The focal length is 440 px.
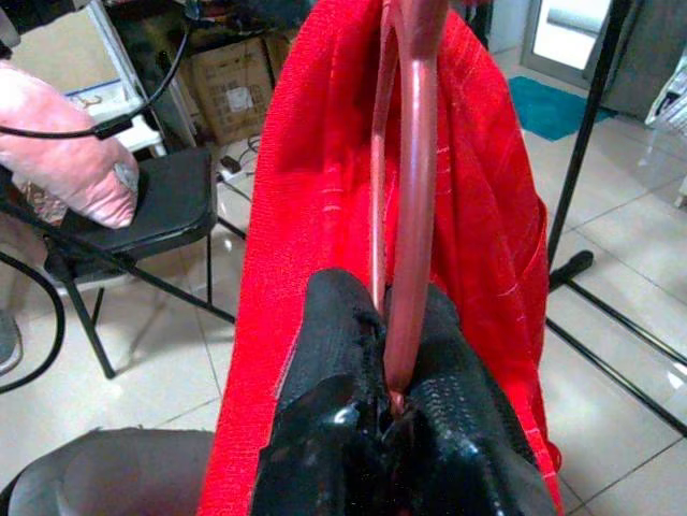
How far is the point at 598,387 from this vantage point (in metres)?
0.896

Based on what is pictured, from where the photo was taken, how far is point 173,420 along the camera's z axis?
39.74 inches

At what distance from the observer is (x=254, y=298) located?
0.124 m

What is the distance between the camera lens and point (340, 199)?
131 mm

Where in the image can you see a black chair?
(162, 204)

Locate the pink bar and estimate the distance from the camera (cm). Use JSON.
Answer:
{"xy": [412, 162], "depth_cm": 5.8}

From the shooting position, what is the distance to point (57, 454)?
315mm

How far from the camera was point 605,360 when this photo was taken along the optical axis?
931 millimetres

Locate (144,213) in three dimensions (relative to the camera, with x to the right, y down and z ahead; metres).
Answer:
(-0.445, -0.088, 0.970)

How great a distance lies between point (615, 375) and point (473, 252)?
0.969m

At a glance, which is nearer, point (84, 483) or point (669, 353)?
point (84, 483)

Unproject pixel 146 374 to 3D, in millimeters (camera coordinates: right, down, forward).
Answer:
(-503, 313, 1108)

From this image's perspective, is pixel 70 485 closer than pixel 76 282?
Yes

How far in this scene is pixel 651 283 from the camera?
106.2 centimetres

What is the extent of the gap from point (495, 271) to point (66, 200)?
1.034 m

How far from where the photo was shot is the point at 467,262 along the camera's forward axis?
0.431 feet

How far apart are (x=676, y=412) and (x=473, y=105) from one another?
1.015 meters

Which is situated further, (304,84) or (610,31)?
(610,31)

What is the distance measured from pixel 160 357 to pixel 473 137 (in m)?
1.173
